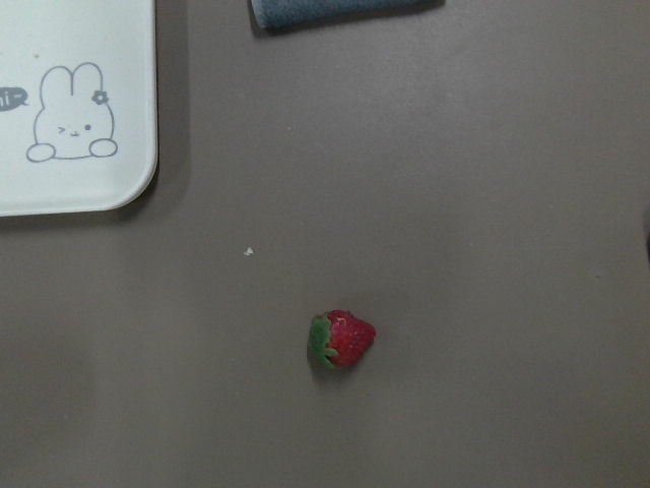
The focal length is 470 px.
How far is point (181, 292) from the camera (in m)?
0.286
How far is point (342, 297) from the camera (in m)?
0.280
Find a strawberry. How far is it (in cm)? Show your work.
Position in the image: (342, 341)
Edges: (310, 325), (364, 354)
Span in the image = √((364 − 310)² + (354 − 325)²) = 61 px
True span ≈ 3.3 cm
Distance from the camera = focal length × true span / span in the image = 470 × 3.3 / 61 = 25.4 cm
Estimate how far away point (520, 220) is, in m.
0.277
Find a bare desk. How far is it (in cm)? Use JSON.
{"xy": [489, 202], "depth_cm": 27.9}
